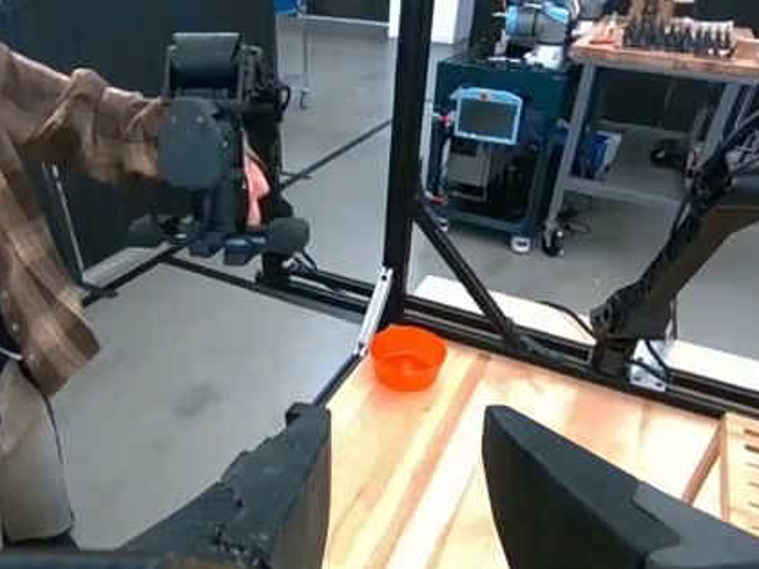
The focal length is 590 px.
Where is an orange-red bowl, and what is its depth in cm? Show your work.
Pixel: (408, 350)
Edges: (372, 358), (444, 358)
Size in pixels = 444 − 372 = 72 px
True size ≈ 11.1 cm
Depth = focal length × true size / size in pixels = 590 × 11.1 / 72 = 91.0 cm
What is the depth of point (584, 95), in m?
2.505
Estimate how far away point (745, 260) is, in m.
2.928
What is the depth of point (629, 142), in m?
3.189
